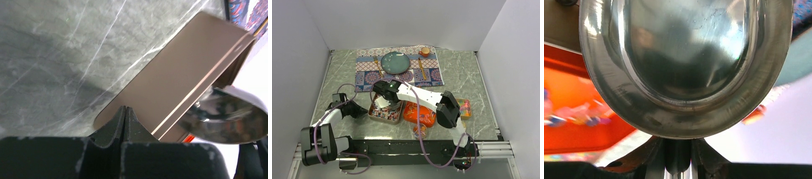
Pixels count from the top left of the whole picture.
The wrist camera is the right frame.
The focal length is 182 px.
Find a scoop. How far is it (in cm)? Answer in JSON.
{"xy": [685, 58], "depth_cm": 12.6}
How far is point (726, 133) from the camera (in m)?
0.727
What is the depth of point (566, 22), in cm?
14.2
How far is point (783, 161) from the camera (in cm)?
56.0
